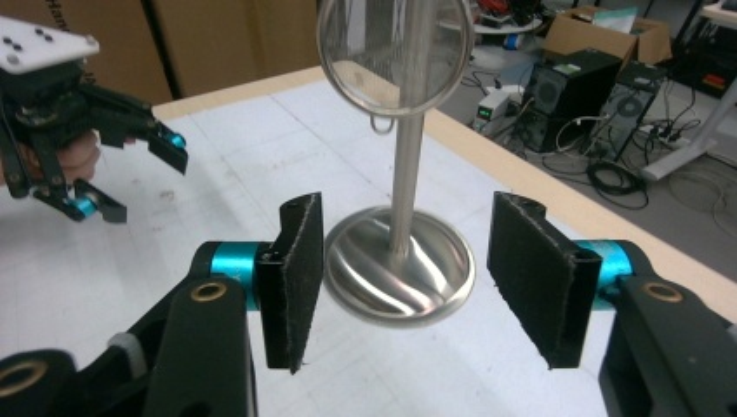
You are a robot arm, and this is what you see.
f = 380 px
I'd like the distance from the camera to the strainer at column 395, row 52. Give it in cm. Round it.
Somewhere near 23 cm.
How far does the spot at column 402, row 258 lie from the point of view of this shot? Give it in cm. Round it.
The camera is 35 cm from the spot at column 402, row 258.
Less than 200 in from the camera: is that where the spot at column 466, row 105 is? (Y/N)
Y.
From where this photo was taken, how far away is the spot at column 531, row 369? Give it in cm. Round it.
Approximately 29 cm.
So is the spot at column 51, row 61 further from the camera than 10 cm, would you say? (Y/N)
Y.
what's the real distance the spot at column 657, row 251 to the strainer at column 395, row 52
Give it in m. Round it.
Just about 0.36 m.
